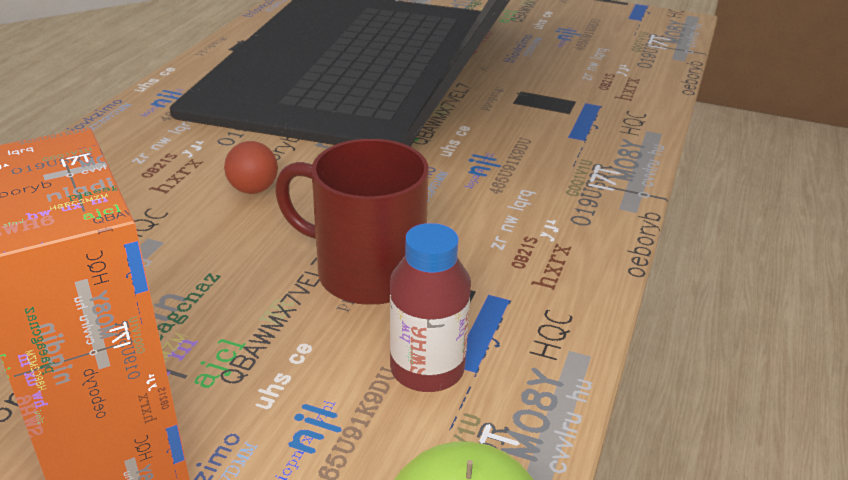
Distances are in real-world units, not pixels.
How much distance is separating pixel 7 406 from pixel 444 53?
0.57 m

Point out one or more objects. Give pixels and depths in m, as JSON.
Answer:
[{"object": "mug", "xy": [360, 223], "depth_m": 0.546}, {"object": "laptop", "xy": [341, 70], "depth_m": 0.865}]

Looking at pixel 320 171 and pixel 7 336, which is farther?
pixel 320 171

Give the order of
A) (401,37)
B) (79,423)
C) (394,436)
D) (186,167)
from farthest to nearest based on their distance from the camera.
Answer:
(401,37), (186,167), (394,436), (79,423)

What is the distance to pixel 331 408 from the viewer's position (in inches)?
19.96

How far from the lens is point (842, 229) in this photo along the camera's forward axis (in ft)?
6.08

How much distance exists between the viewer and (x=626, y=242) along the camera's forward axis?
0.65 meters

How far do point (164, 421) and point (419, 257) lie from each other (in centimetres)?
15.9

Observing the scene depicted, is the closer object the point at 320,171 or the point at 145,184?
the point at 320,171

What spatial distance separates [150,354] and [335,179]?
248 millimetres

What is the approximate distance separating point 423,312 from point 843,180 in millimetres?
1847

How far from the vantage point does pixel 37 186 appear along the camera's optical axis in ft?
1.18

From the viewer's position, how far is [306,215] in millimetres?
673

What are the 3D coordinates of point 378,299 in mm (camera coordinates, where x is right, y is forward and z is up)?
(-31, 584, -41)

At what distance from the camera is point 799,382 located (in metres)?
1.47

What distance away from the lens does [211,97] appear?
31.91 inches

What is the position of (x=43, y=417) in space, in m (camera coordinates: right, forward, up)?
(-0.166, 0.370, -0.078)

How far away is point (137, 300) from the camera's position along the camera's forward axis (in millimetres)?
361
